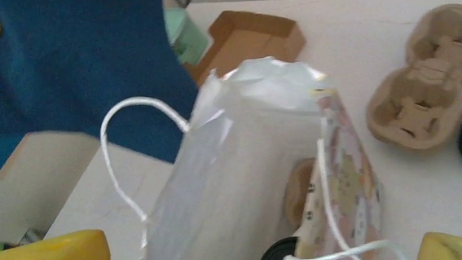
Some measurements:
- What do the fingertips have to move, sideways, up/down and forward/back, to reach the cloth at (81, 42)?
[A] left 0.147 m, up 0.021 m, forward 0.191 m
[B] left 0.147 m, down 0.021 m, forward 0.191 m
[C] right 0.147 m, up 0.021 m, forward 0.191 m
[D] right 0.147 m, down 0.021 m, forward 0.191 m
- A
- I want to know the distance between the gripper fingertips and the coffee.
[A] 0.119 m
[B] 0.349 m
[C] 0.170 m
[D] 0.244 m
- B
- distance from fingertips to the bag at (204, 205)?
[A] 0.822 m
[B] 0.107 m
[C] 0.416 m
[D] 0.211 m
- D
